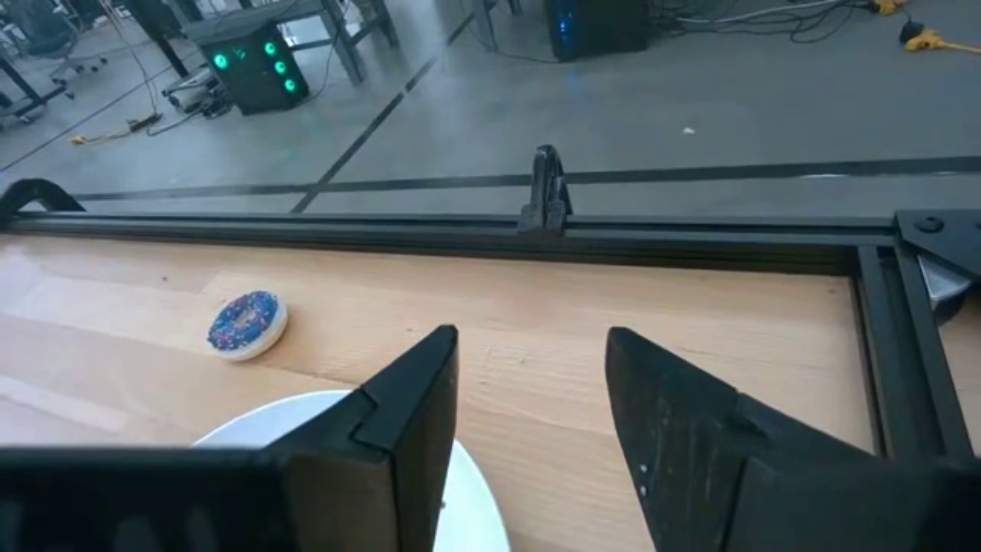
Is the donut in the direction the gripper goes when it moves right in the camera image?
Answer: No
Sweeping sideways from the photo's centre, which direction gets you to the edge without ever passing the donut, left or right?
Answer: Right
